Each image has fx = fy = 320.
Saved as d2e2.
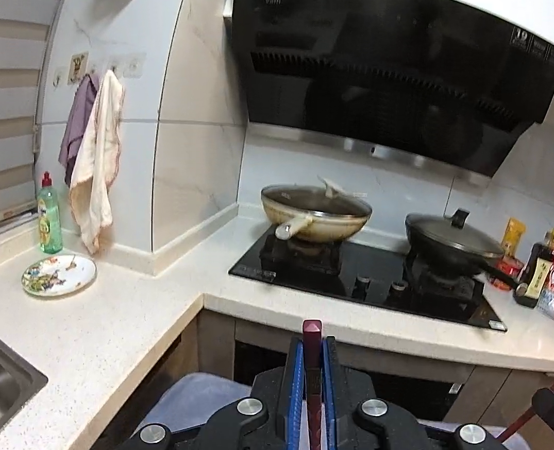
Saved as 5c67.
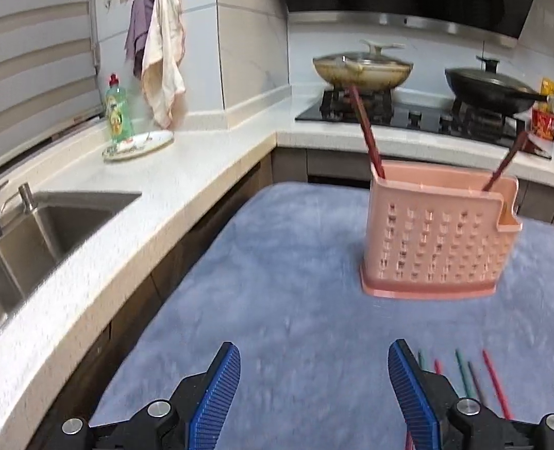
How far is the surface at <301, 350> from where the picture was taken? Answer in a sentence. From where the picture was taken, the surface at <301, 350> is about 302 mm away.
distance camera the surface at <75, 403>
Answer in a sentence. Along the camera's viewing axis, the surface at <75, 403> is 261 mm out.
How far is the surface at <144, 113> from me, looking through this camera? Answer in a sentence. In camera coordinates, the surface at <144, 113> has a depth of 899 mm.
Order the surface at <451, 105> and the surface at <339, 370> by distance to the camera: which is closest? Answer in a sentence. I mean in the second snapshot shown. Comparing how far the surface at <451, 105> and the surface at <339, 370> are from the camera, the nearer is the surface at <339, 370>.
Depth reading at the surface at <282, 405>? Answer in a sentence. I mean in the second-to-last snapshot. The camera is separated from the surface at <282, 405> by 76 mm.
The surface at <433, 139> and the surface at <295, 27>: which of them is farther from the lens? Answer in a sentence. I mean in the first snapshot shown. Looking at the surface at <433, 139> and the surface at <295, 27>, the one further back is the surface at <433, 139>.
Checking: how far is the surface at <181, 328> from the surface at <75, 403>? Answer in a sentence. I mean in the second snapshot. The distance of the surface at <181, 328> from the surface at <75, 403> is about 163 mm.
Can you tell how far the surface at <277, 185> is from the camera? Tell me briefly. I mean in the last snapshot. The depth of the surface at <277, 185> is 637 mm.
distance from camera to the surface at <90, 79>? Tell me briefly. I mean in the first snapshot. The depth of the surface at <90, 79> is 623 mm.
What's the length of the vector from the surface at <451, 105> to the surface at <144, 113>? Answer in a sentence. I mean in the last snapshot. Going straight from the surface at <451, 105> to the surface at <144, 113> covers 1126 mm.
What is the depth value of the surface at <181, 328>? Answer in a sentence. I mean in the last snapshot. Seen from the camera, the surface at <181, 328> lies at a depth of 338 mm.
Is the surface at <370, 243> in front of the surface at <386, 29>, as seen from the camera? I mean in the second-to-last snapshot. No
